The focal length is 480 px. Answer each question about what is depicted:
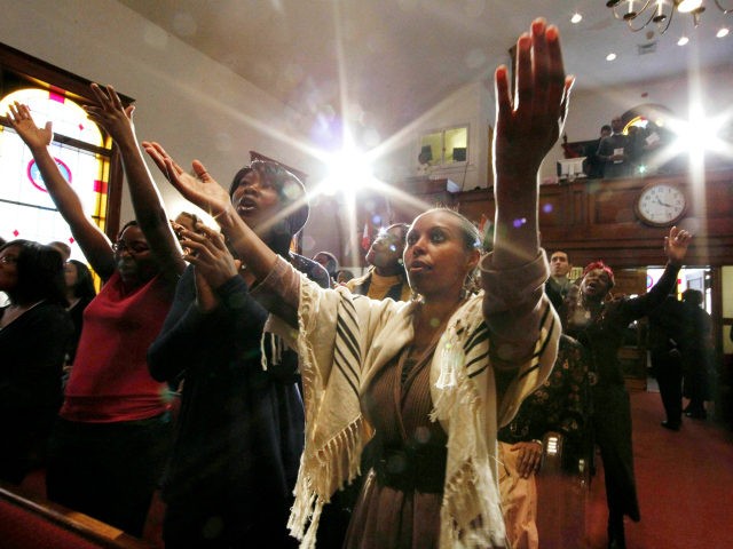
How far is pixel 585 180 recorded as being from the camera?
6.23m

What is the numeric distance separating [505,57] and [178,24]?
4.47m

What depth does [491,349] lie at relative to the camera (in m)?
0.85

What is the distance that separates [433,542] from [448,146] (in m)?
7.97

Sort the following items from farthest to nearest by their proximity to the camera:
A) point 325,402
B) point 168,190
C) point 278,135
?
point 278,135
point 168,190
point 325,402

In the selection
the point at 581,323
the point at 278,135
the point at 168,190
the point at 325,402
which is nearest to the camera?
the point at 325,402

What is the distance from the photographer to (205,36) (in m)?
5.54

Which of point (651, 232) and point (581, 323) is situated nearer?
point (581, 323)

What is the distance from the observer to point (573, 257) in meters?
6.30

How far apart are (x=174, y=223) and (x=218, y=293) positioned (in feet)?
1.02

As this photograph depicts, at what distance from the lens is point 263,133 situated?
6781mm

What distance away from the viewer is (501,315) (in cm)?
77

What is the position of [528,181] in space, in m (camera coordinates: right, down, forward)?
(0.24, -0.14, 0.73)

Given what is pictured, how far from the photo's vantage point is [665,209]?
5762mm

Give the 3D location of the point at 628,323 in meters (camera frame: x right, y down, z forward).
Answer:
(1.39, 0.26, 2.58)

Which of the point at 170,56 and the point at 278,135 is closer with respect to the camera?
the point at 170,56

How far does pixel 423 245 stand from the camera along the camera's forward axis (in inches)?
39.9

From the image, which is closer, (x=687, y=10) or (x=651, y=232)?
(x=687, y=10)

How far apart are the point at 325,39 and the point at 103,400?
5726 millimetres

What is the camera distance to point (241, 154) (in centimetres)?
632

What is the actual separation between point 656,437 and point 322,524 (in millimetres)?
4600

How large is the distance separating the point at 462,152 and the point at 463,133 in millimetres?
341

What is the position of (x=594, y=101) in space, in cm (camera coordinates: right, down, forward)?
(397, -302, 841)
